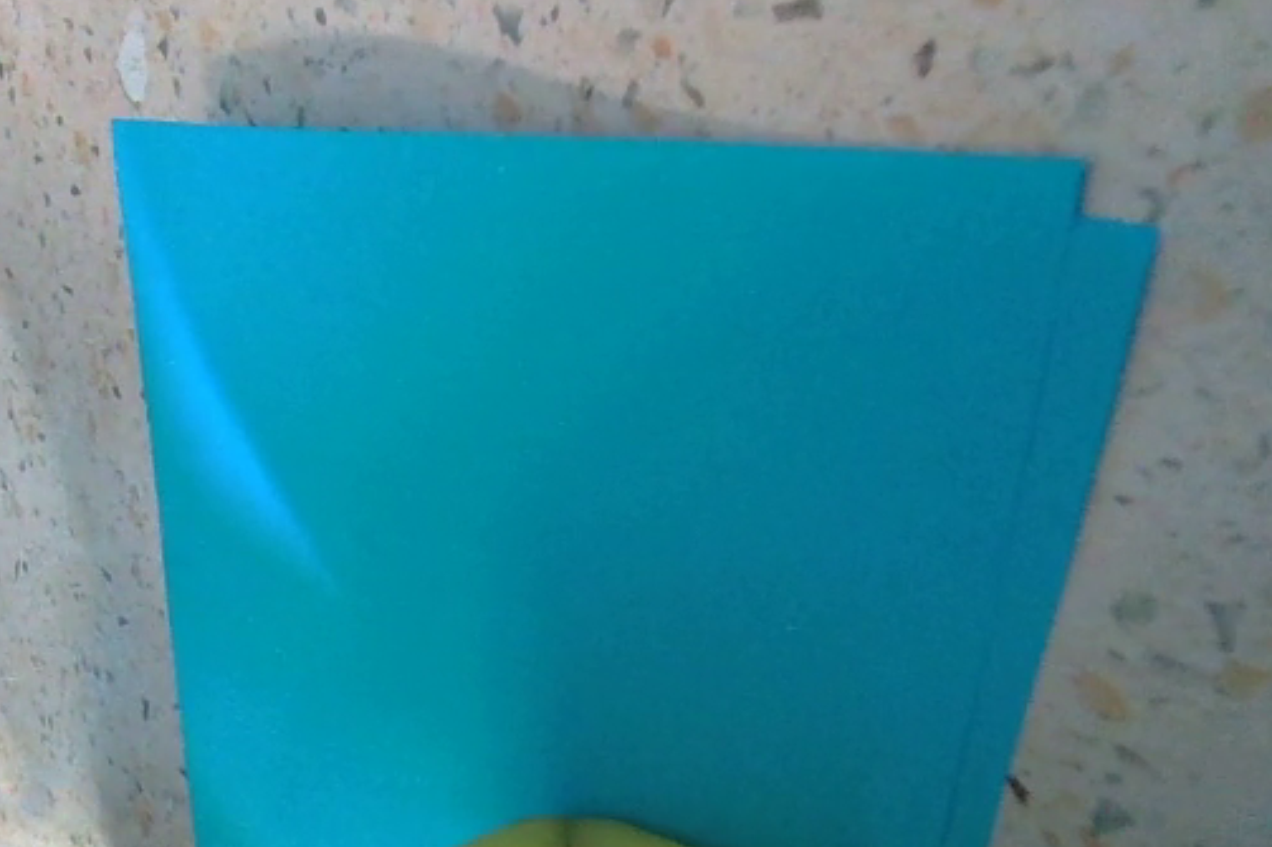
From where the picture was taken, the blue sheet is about 7.7 centimetres away.
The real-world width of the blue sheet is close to 5.6 centimetres.
